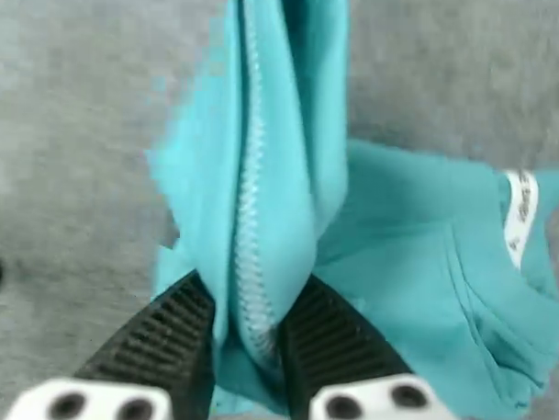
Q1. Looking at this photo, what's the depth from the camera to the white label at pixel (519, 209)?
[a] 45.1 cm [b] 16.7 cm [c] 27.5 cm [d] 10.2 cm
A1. b

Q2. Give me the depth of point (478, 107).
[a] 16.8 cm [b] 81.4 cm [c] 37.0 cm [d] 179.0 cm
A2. a

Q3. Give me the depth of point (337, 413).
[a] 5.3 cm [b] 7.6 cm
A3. b

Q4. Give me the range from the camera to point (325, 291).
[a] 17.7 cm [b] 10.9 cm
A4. b

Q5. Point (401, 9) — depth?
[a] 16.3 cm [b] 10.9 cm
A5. a

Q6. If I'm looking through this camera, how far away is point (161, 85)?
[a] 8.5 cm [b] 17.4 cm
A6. b

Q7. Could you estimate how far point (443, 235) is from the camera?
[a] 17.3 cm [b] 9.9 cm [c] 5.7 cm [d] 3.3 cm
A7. a

